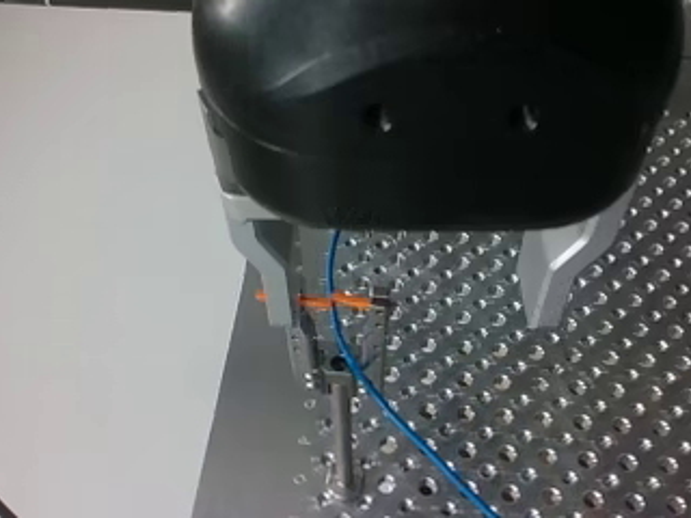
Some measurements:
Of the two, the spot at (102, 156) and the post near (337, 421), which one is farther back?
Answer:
The spot at (102, 156).
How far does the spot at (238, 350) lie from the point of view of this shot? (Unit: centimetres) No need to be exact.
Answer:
~37 centimetres.
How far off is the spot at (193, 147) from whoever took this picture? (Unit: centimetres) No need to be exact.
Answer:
~49 centimetres.
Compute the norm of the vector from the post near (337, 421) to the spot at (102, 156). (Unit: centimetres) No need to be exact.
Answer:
~32 centimetres.
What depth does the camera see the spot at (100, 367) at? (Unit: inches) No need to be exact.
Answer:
~15 inches.
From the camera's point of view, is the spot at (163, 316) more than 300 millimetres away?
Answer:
Yes.
